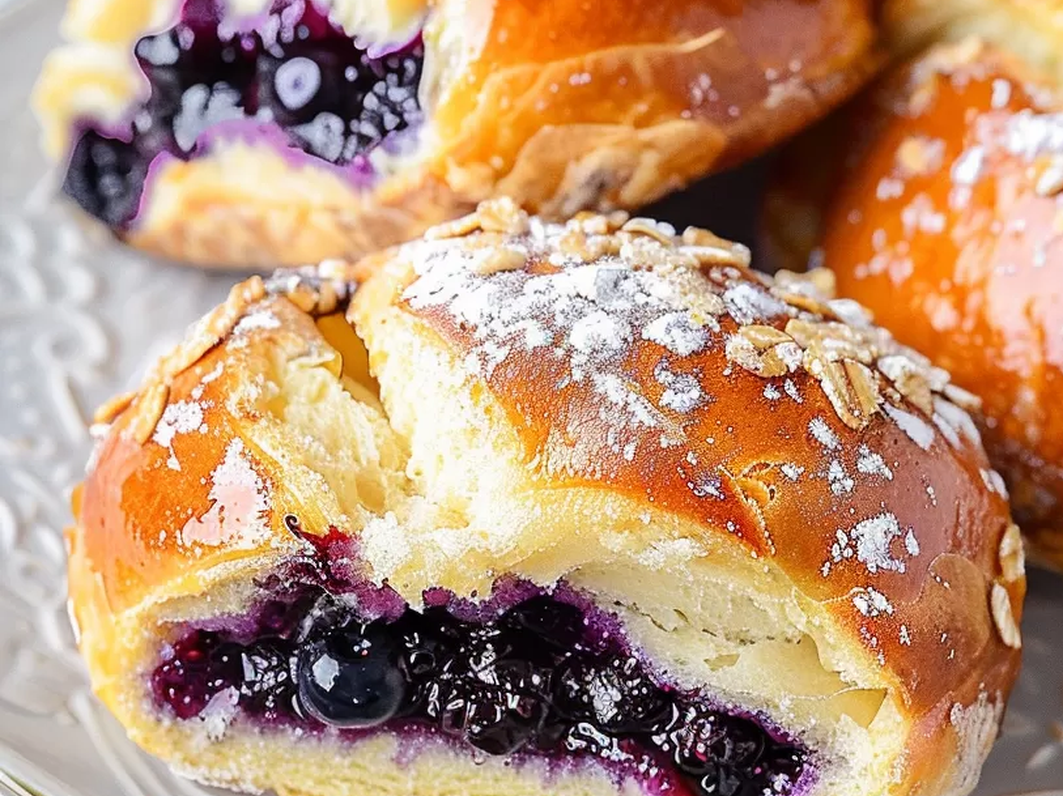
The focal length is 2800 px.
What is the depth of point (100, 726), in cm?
31.7
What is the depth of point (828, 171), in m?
0.385
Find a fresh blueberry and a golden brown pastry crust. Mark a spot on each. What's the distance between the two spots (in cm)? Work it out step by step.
Fresh blueberry: pixel (349, 677), depth: about 30.2 cm
Golden brown pastry crust: pixel (591, 490), depth: about 29.4 cm
Difference across the image: about 3.3 cm
Depth difference = 30.2 - 29.4 = 0.8 cm
Total distance = sqrt(difference across the image^2 + depth difference^2) = sqrt(3.3^2 + 0.8^2) = 3.4 cm
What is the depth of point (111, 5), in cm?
38.0
